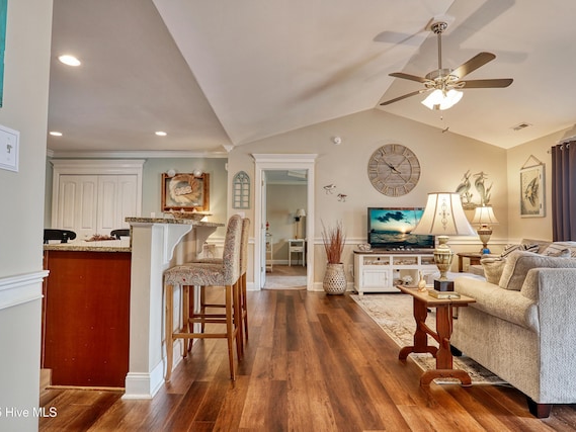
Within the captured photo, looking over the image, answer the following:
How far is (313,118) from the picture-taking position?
502cm

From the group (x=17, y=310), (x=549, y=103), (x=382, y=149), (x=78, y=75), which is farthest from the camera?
(x=382, y=149)

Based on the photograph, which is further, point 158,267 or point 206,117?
point 206,117

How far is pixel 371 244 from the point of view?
5.09 m

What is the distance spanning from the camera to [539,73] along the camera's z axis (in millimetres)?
3414

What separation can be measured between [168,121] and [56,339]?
2.96m

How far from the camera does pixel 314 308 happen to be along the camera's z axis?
13.3 feet

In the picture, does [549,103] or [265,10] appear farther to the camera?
[549,103]

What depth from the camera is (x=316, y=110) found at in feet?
15.3

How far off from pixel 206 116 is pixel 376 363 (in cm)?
327

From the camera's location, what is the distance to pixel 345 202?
527cm

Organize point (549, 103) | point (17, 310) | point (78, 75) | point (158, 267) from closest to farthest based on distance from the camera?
point (17, 310), point (158, 267), point (78, 75), point (549, 103)

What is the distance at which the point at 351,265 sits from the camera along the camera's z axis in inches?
205

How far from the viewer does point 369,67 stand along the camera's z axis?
3688mm

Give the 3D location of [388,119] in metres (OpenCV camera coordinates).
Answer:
(1.71, -1.64, 5.37)

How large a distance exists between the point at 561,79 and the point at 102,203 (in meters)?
7.00

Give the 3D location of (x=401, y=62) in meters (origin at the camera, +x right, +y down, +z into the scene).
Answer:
(1.36, -1.85, 3.79)

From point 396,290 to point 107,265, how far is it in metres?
4.18

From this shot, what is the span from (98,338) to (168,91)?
2.34 metres

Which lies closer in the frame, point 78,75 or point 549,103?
point 78,75

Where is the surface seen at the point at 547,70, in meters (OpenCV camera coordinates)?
(2.74, -1.54, 3.33)

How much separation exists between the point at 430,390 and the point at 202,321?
5.48 feet

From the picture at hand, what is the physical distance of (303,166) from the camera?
5.19m
